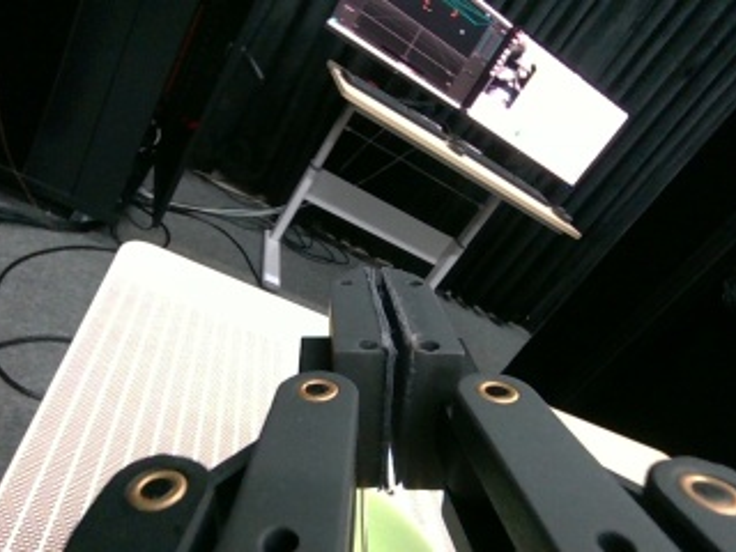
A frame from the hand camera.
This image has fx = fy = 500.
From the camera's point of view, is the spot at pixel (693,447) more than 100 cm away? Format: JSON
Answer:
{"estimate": true}
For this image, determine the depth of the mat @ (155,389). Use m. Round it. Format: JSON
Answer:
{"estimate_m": 0.32}
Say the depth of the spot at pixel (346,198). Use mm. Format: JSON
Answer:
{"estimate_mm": 2110}
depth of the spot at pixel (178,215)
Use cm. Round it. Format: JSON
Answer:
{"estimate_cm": 193}
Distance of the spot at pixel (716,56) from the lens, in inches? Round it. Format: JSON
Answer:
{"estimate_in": 93}
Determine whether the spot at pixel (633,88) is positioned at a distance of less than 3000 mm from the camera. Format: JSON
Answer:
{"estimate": true}
